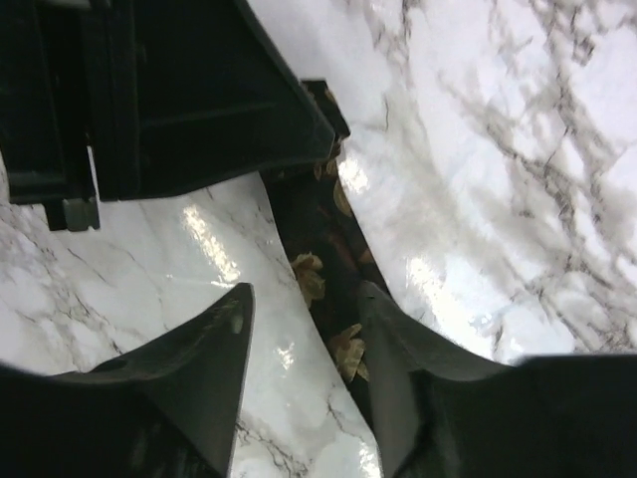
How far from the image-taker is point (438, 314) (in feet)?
0.664

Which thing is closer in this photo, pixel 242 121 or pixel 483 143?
pixel 242 121

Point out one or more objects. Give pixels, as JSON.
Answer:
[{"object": "tie", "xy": [315, 277]}]

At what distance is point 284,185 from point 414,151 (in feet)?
0.224

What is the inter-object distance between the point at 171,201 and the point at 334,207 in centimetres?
8.6

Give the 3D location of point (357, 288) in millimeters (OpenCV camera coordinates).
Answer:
(18, 23, 193)

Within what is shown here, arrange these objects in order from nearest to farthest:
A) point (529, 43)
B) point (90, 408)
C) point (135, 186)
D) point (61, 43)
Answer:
point (90, 408), point (61, 43), point (135, 186), point (529, 43)

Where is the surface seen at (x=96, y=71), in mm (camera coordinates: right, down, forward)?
(-49, -37, 84)

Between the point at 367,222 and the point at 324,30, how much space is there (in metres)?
0.100

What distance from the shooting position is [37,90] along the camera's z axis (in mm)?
74

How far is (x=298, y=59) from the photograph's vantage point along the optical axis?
19.8 cm

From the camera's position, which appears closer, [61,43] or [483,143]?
[61,43]

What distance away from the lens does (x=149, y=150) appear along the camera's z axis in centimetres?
11.1

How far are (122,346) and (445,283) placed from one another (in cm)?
17.5

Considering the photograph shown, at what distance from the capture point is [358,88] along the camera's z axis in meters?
0.197

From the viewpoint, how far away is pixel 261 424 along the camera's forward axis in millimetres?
209

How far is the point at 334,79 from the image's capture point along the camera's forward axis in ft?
0.648

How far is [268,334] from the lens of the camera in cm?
20.6
